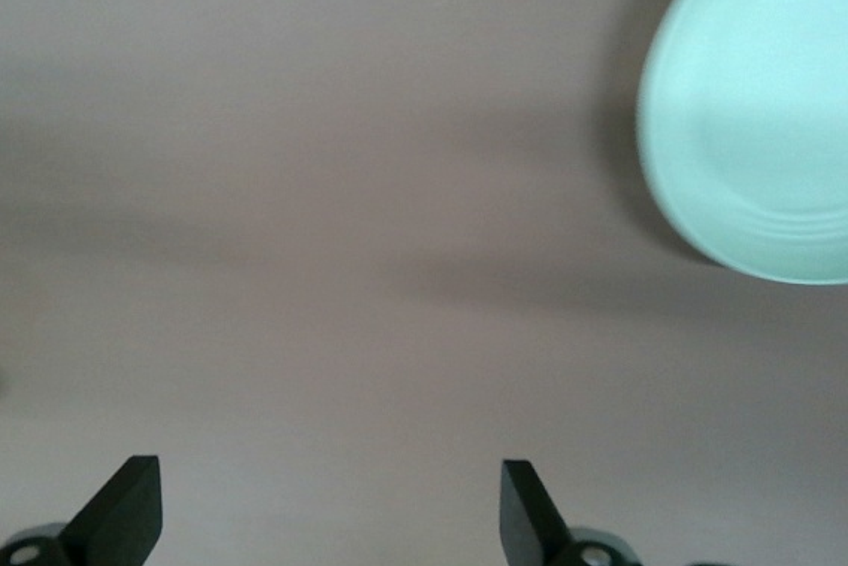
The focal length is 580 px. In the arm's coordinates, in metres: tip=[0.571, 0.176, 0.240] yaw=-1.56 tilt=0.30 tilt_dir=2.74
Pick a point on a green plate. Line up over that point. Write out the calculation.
Green plate: pixel (766, 111)
Where the gripper would land: (397, 217)
Offset right in the image ~ 0.208 m
Offset up in the image ~ 0.072 m
Image right, in the arm's axes = (cos(yaw), sin(yaw)) = (cos(-1.56), sin(-1.56)) = (0.011, -1.000)
Image up, in the arm's axes = (-sin(yaw), cos(yaw)) = (1.000, 0.011)
Move = offset right * image right + offset up * image up = 0.208 * (0.011, -1.000) + 0.072 * (1.000, 0.011) = (0.074, -0.207) m
Target = tip + move = (0.571, 0.176) + (0.074, -0.207) = (0.645, -0.031) m
Length of the move = sqrt(0.074**2 + (-0.207)**2) = 0.220 m
Lined up already (within 0.02 m)? 0.220 >= 0.02, so no
